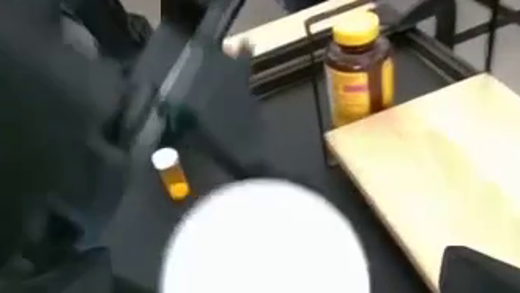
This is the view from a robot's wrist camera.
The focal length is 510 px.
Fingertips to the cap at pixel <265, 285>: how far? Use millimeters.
8 millimeters
